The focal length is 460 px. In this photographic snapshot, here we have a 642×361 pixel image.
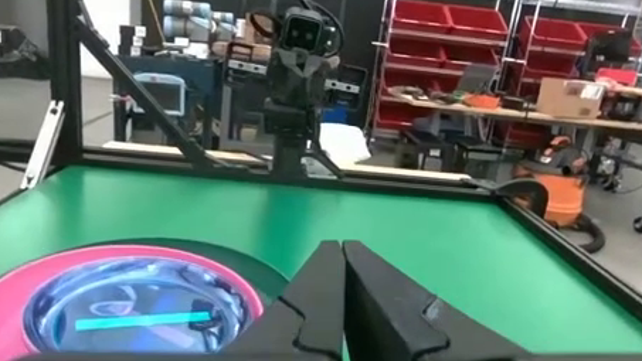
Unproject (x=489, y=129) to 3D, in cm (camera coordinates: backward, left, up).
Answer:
(-349.8, -124.0, 37.7)

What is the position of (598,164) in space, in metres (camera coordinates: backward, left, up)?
(-3.911, -2.269, 0.128)

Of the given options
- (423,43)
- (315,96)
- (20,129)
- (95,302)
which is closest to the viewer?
(95,302)

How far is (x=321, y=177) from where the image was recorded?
0.756 m

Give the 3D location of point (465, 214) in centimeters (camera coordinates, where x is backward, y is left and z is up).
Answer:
(-72.0, -21.9, -5.2)

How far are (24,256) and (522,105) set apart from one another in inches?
127.73

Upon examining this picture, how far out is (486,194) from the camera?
2.600 feet

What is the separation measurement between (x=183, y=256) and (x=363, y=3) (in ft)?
12.982

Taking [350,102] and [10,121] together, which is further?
[10,121]

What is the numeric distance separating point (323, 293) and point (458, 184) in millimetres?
789

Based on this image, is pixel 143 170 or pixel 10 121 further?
pixel 10 121

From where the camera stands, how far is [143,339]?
302 millimetres

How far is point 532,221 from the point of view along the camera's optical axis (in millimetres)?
681

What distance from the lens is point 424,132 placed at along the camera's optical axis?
333.5cm

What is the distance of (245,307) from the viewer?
33.8cm

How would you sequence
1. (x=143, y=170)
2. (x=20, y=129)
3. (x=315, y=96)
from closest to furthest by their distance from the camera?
(x=315, y=96) < (x=143, y=170) < (x=20, y=129)

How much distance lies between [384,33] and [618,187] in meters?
2.334

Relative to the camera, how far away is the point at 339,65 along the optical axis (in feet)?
1.988

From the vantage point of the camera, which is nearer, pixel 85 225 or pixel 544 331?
pixel 544 331

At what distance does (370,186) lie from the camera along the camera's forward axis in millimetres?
765

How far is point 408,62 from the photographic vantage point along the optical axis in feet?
13.067

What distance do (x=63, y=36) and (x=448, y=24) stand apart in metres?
3.755

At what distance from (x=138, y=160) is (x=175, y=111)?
2003mm
